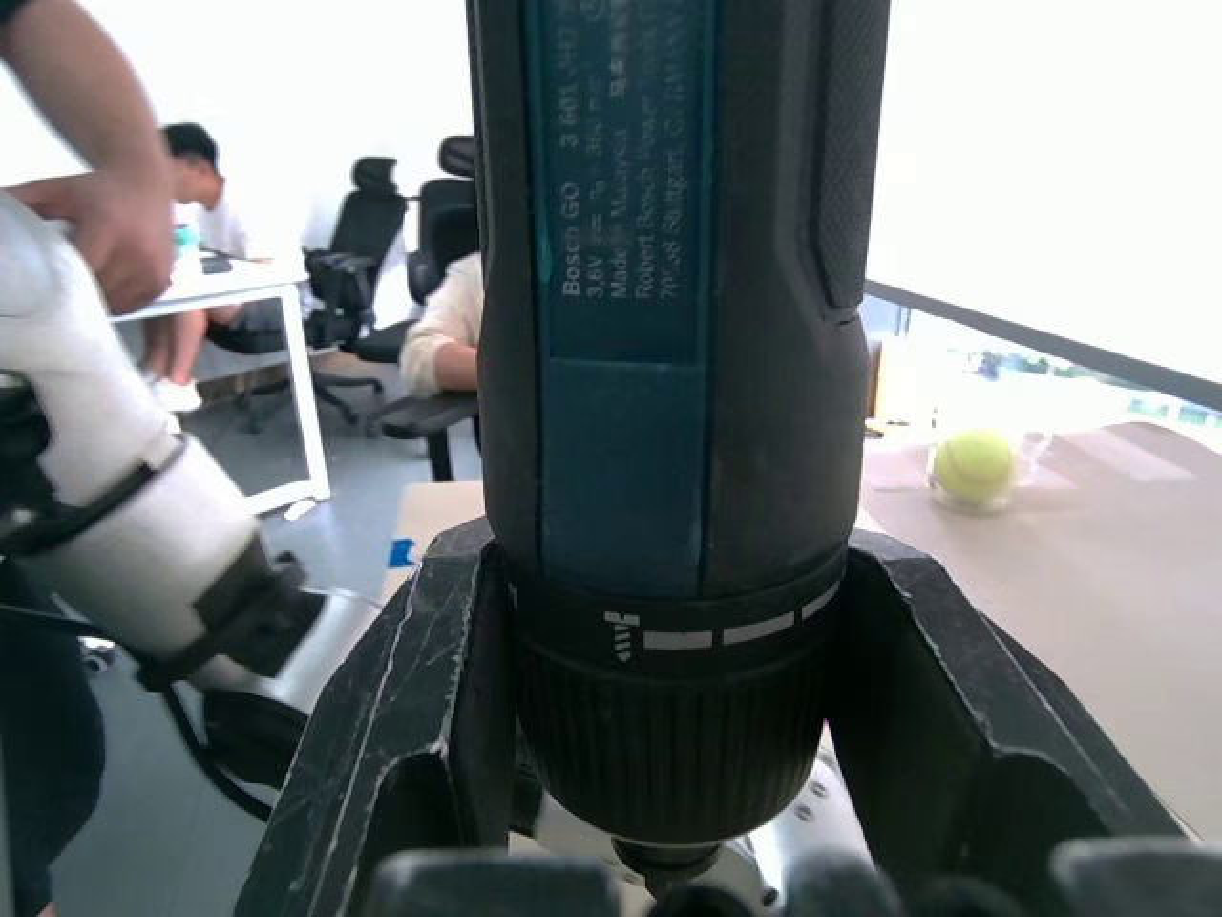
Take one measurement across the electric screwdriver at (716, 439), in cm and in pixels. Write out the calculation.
Physical size ≈ 3.6 cm
Endpoints: (484, 439), (860, 439)
Size in the image = 860 - 484 = 376 px
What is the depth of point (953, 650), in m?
0.065
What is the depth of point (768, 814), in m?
0.087
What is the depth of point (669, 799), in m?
0.081
